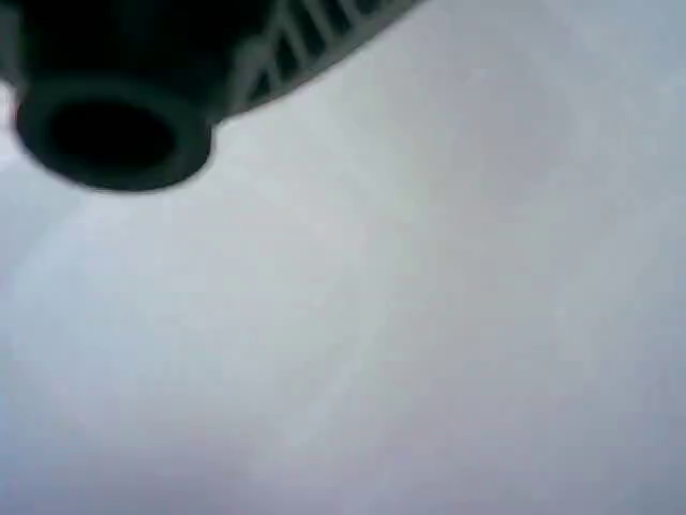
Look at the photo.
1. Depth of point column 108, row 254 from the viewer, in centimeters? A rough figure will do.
21 centimeters from the camera.
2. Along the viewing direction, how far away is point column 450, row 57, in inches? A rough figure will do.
Estimated at 7 inches.
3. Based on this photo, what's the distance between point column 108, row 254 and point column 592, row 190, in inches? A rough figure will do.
Approximately 8 inches.
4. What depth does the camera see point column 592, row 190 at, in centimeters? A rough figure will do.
It's about 19 centimeters away.
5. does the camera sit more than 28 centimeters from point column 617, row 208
no
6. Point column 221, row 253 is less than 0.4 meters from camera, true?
yes
